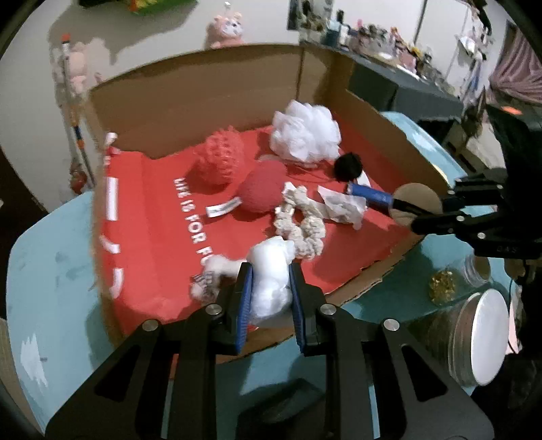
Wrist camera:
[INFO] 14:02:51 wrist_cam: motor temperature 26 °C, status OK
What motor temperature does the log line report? 26 °C
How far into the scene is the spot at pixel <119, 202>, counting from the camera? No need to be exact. 18 cm
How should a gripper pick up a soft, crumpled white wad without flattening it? Close the gripper slowly and squeeze only lightly.
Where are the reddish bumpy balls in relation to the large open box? Inside the box
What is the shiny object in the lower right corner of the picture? It is a shiny, silvery, rounded metallic object.
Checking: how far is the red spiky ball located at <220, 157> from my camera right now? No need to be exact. 19 cm
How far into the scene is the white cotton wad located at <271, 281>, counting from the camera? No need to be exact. 10 cm
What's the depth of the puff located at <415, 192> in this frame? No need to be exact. 16 cm
